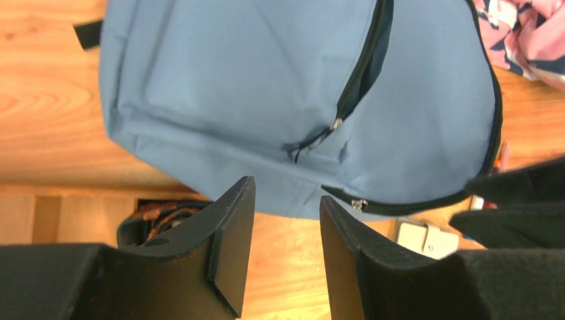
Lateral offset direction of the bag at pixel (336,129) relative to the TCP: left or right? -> right
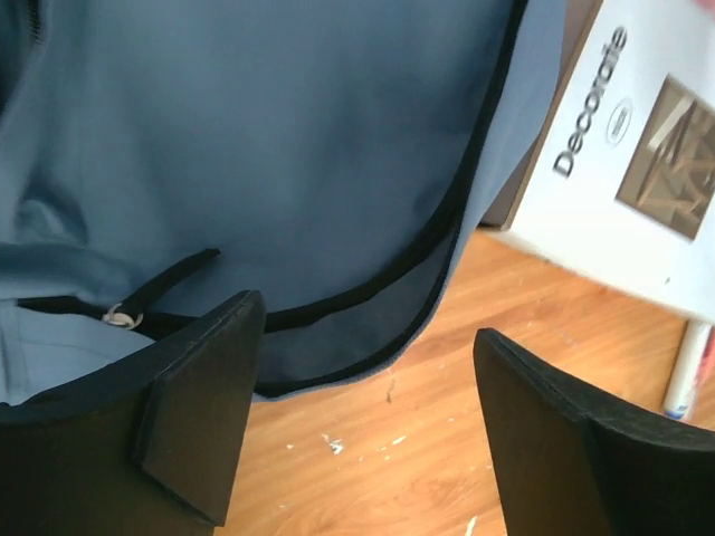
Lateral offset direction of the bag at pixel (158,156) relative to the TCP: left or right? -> left
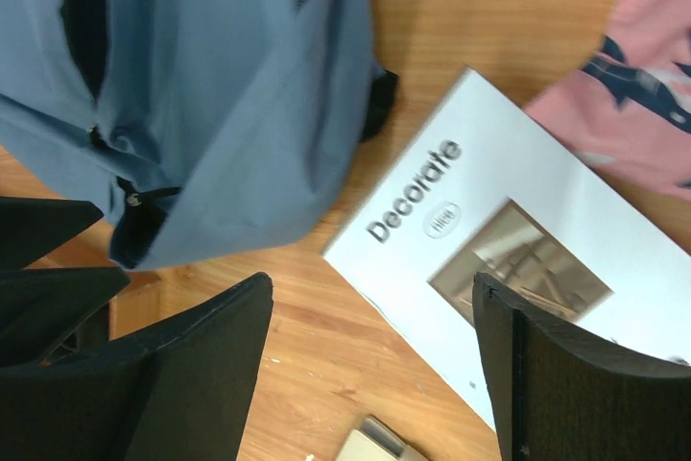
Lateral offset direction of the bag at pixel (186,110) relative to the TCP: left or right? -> left
